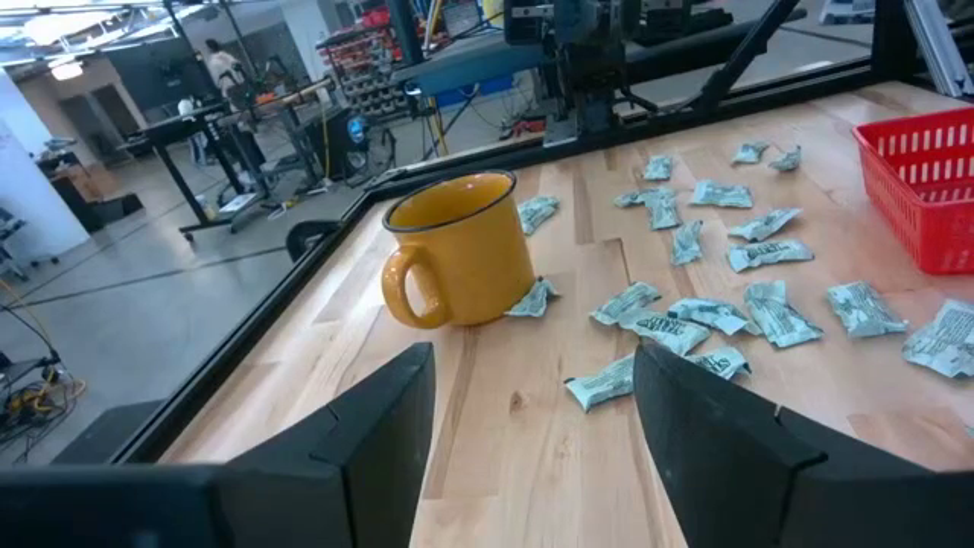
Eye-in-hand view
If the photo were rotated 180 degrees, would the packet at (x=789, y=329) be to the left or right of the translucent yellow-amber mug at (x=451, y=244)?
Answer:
left
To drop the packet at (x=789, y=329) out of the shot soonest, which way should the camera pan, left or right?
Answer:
left
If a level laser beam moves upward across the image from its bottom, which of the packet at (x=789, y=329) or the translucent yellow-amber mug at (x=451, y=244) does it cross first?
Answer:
the packet
